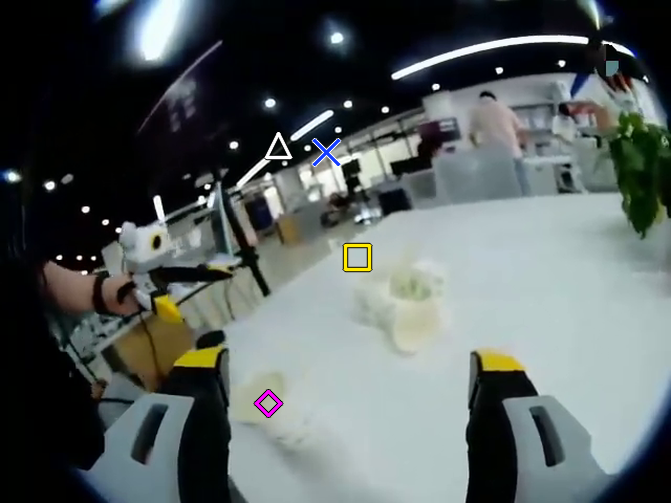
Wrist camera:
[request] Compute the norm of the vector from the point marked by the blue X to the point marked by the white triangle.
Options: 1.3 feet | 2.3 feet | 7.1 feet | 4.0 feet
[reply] 4.0 feet
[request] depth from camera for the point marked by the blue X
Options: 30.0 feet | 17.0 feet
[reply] 17.0 feet
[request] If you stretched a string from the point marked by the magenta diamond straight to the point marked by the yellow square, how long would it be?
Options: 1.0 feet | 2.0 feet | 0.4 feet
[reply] 2.0 feet
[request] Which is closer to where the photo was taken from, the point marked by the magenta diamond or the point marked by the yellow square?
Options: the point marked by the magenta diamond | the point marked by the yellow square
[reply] the point marked by the magenta diamond
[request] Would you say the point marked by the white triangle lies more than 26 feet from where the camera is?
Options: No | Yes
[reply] No
